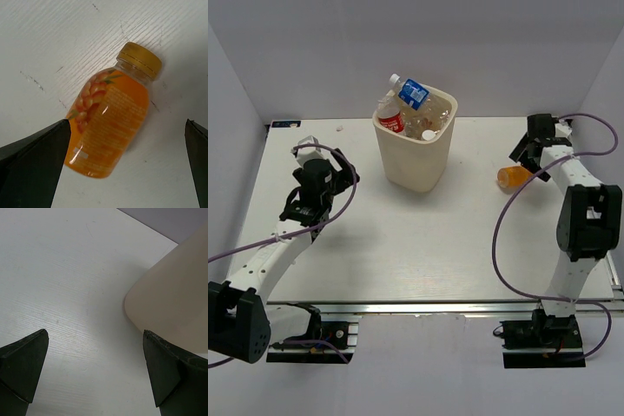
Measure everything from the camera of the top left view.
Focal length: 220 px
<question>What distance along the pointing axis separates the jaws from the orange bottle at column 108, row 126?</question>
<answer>1.3 cm from the fingertips.</answer>
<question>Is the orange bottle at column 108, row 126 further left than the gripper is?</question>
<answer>Yes</answer>
